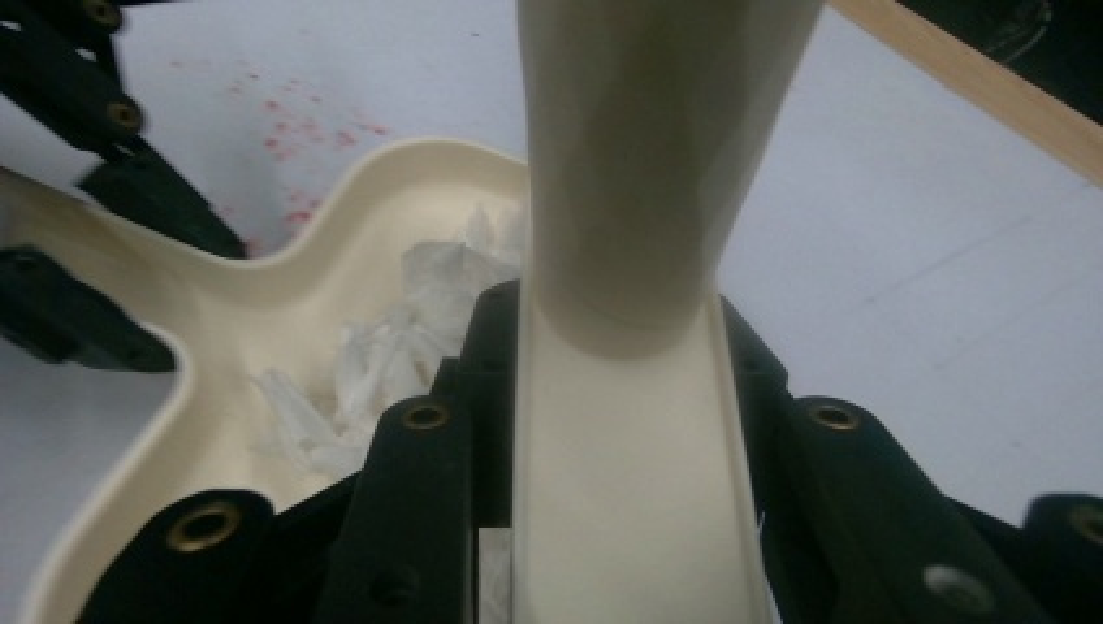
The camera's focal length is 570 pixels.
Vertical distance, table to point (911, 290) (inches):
0.0
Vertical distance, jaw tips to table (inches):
2.1
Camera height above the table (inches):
5.8
